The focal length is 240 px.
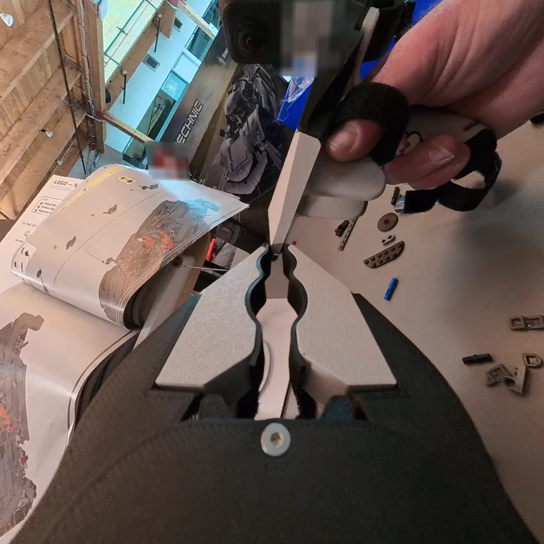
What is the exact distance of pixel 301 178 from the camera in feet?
0.43

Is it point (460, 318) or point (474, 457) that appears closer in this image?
point (474, 457)

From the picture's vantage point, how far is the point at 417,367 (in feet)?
0.22

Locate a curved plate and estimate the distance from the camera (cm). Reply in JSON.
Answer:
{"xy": [384, 258], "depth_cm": 25.9}

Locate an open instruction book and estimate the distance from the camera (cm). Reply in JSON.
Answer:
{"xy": [115, 233], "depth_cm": 27.9}

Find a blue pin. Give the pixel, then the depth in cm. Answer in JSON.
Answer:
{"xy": [390, 289], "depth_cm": 23.6}

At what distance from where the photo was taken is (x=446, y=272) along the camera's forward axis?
0.21 m

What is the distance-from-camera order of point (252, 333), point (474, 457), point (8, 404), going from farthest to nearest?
point (8, 404) → point (252, 333) → point (474, 457)

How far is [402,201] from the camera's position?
0.27m

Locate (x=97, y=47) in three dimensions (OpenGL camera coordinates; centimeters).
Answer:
(-285.2, 368.9, -403.9)

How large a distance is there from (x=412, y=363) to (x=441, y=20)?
157 mm

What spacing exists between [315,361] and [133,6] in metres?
7.49

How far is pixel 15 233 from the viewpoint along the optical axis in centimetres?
35.7

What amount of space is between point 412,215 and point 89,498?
0.982ft

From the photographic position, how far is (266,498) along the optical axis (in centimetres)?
4.2

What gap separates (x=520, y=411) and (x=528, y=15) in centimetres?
20.4

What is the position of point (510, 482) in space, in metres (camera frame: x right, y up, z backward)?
(0.136, -0.120, -0.134)

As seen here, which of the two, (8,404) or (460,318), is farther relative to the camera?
(8,404)

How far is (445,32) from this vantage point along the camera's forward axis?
0.11 metres

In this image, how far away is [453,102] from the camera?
138mm
